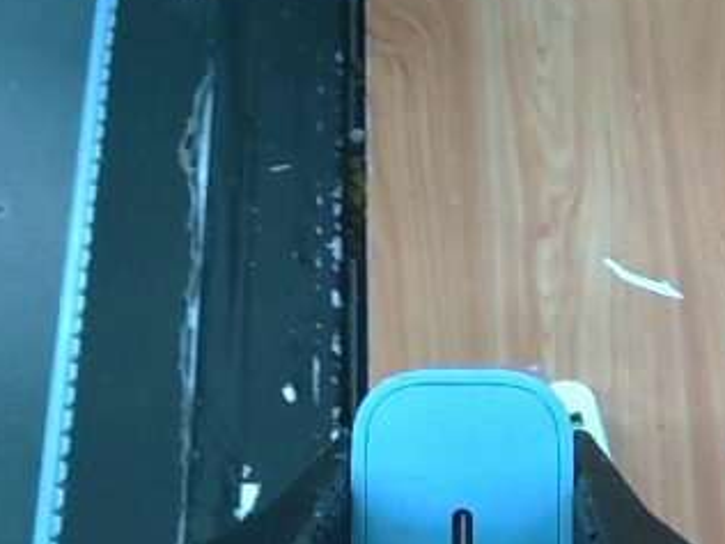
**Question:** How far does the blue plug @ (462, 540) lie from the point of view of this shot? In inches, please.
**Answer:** Around 4.8 inches

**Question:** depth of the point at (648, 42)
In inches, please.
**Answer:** Around 16.2 inches

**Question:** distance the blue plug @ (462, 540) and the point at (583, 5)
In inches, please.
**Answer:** Around 13.9 inches

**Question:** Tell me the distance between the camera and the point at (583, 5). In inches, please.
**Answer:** Around 16.9 inches

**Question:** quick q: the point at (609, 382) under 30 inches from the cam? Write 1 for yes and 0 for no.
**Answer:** 1

